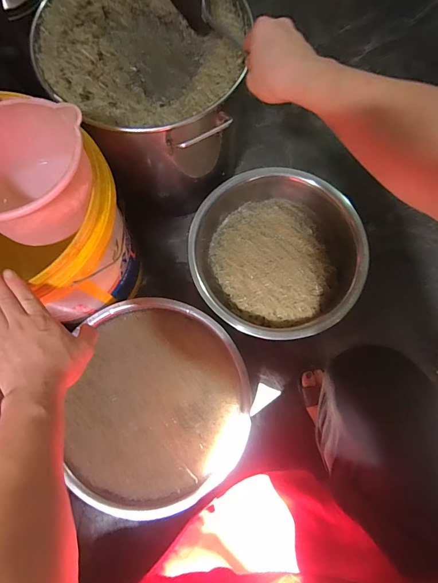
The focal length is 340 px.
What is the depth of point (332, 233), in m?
0.685
